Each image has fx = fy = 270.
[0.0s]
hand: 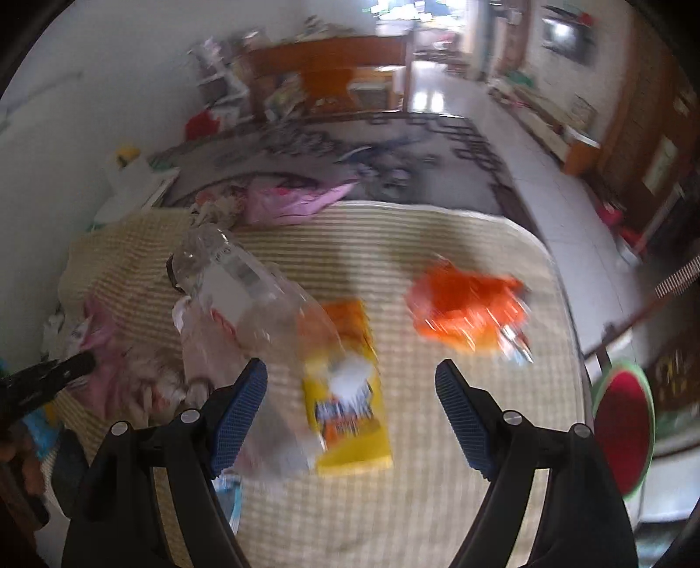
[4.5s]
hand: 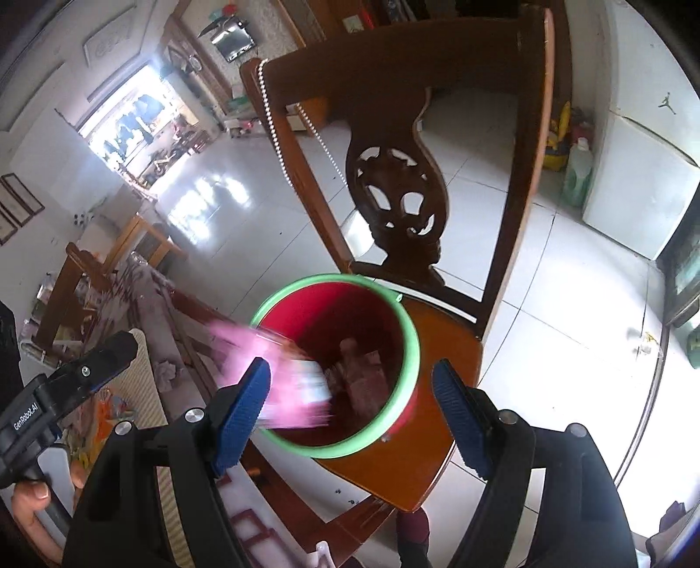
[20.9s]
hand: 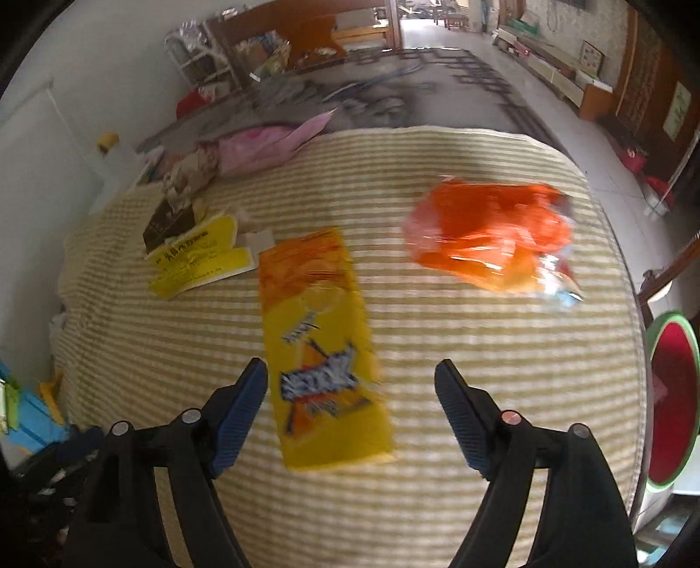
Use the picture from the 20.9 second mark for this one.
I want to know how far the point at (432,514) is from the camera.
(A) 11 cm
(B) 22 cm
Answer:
A
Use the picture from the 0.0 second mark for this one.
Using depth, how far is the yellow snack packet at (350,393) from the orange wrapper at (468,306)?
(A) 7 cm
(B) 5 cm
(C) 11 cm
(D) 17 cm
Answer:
C
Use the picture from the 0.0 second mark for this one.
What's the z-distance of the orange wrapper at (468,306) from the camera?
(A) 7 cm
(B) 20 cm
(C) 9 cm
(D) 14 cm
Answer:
B
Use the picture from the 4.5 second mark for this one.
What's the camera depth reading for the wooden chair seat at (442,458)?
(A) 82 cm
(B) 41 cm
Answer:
B
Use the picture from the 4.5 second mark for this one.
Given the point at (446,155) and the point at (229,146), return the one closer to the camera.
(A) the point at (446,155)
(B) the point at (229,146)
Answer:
A
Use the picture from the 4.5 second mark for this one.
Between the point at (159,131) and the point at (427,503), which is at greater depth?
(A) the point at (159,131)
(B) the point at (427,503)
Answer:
A
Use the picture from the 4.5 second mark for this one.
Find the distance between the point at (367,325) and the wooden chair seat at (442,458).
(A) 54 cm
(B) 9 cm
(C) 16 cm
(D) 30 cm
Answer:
D
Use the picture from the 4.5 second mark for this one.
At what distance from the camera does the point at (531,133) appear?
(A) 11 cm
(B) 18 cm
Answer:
B
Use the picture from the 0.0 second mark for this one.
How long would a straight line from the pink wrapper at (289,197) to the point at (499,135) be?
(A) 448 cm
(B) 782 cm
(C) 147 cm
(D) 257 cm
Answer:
D
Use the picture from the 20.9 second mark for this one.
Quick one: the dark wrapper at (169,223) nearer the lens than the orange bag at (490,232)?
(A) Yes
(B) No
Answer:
B
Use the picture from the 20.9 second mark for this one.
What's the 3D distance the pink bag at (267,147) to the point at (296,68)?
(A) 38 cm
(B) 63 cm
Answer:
A
